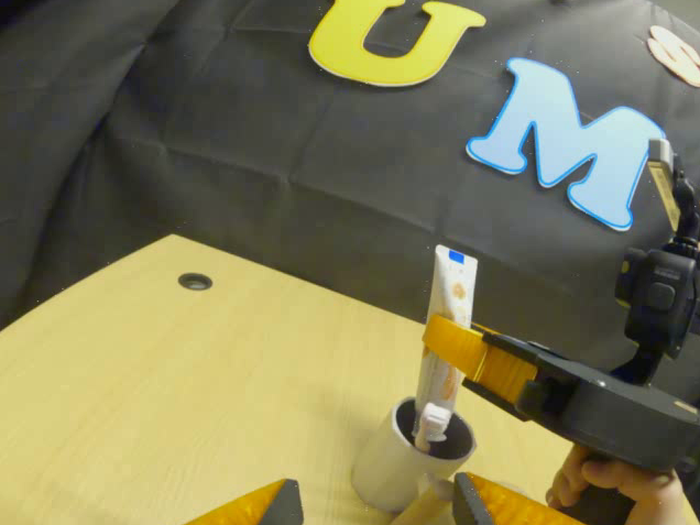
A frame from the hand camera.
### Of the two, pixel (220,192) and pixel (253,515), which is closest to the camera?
pixel (253,515)

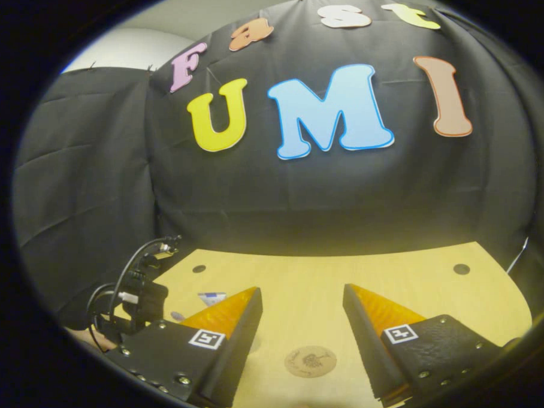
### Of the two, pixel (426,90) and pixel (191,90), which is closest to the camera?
pixel (426,90)

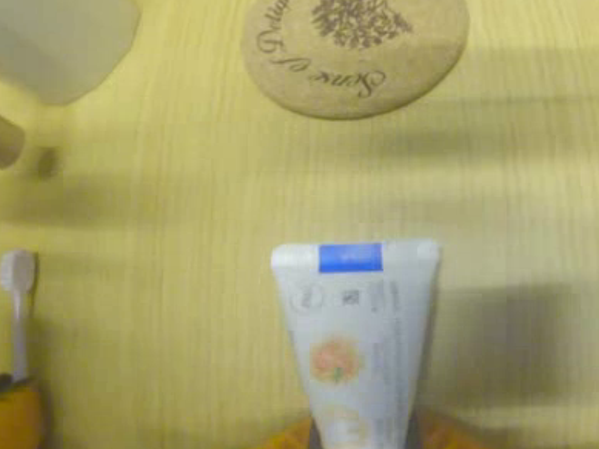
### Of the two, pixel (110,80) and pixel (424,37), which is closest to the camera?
pixel (424,37)

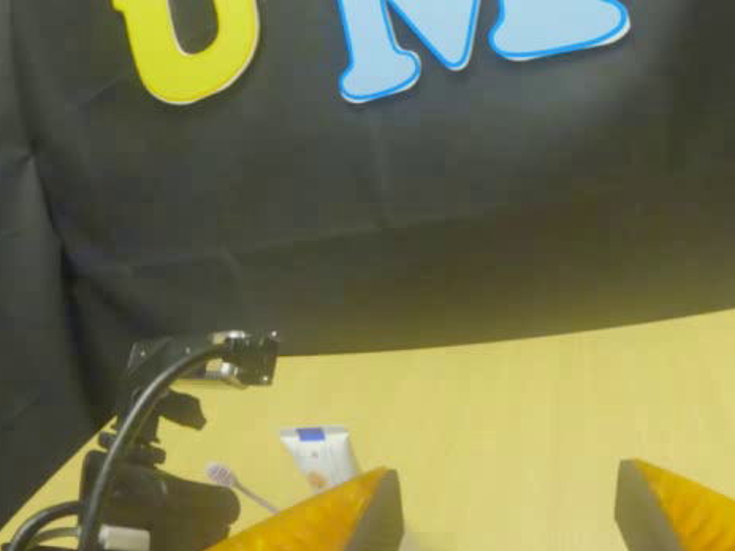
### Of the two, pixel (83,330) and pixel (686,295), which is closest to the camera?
pixel (686,295)

